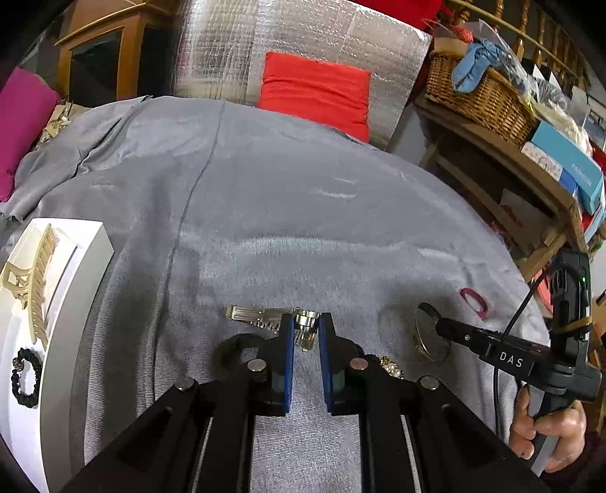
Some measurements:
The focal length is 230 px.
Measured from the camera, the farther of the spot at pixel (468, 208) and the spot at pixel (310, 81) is the spot at pixel (310, 81).
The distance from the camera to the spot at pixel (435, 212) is 41.5 centimetres.
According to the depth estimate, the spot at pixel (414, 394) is 6.2 centimetres from the camera.
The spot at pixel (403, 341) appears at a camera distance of 19.6 centimetres.
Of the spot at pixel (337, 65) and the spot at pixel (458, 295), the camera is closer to the spot at pixel (458, 295).
